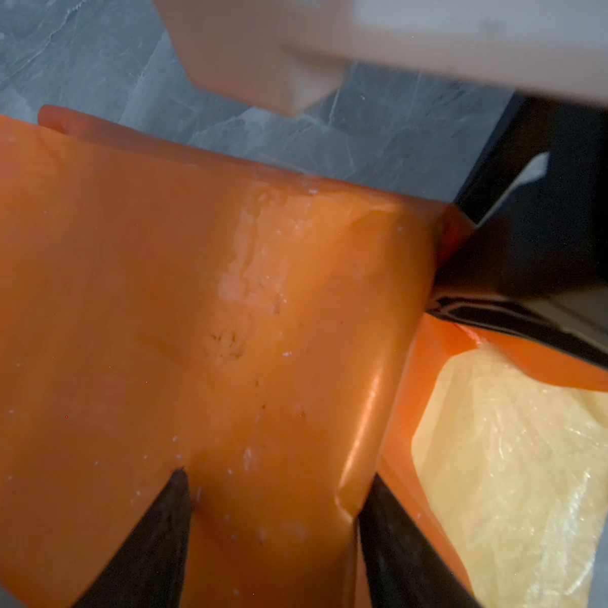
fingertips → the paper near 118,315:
73 millimetres
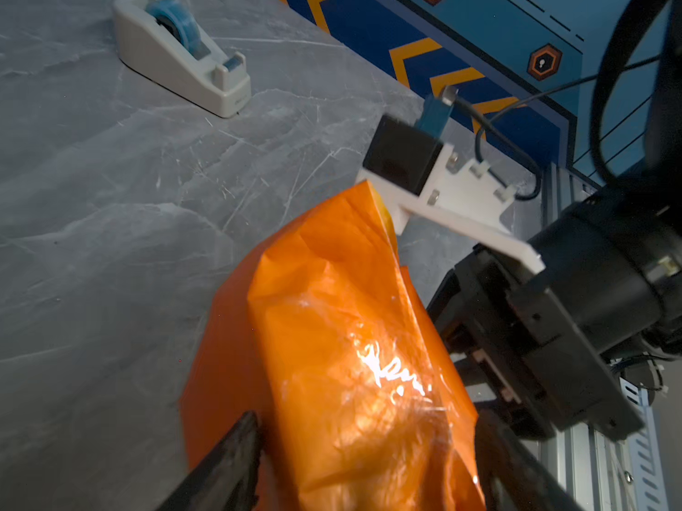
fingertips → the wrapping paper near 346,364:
21 millimetres
